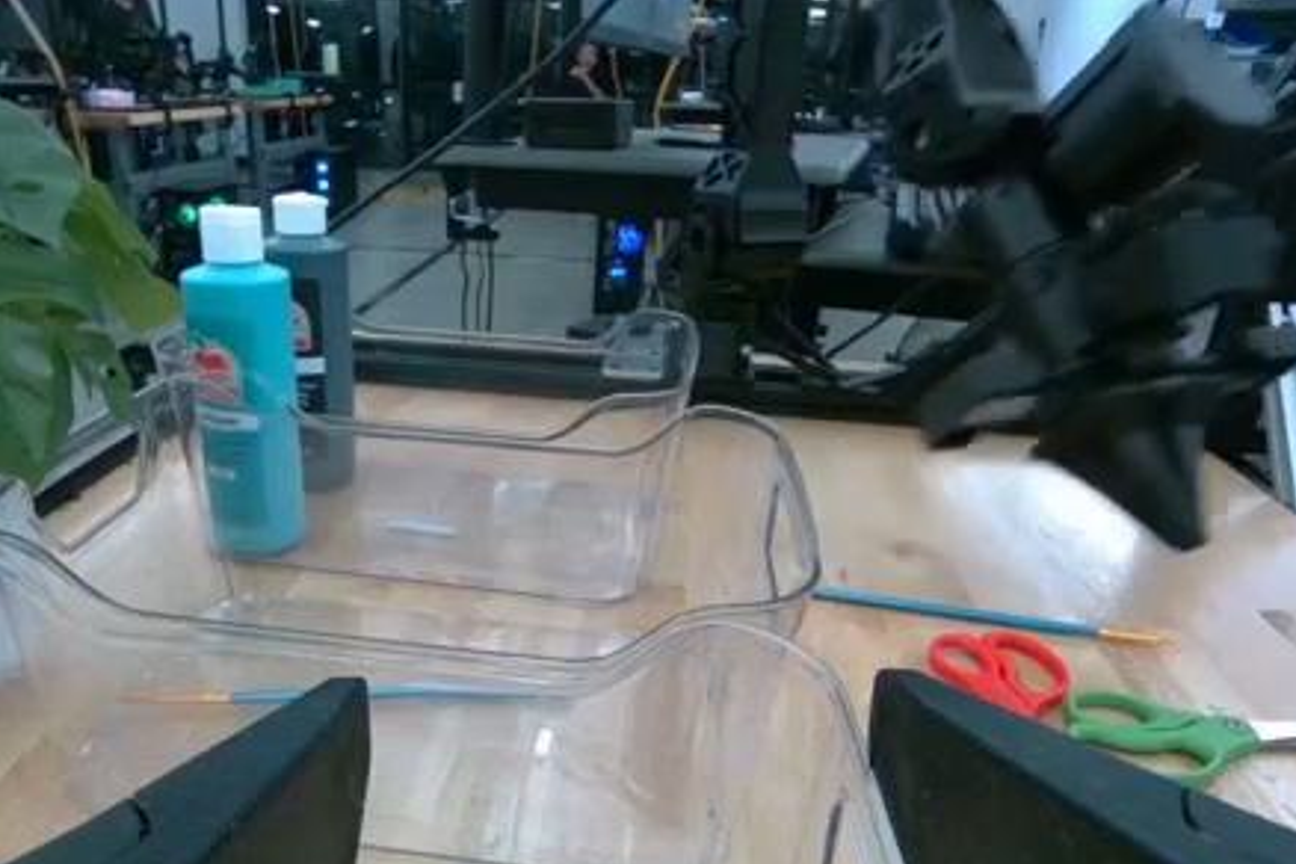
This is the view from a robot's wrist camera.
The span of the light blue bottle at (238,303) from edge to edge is 4.5 cm.
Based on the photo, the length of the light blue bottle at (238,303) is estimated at 16.6 cm.
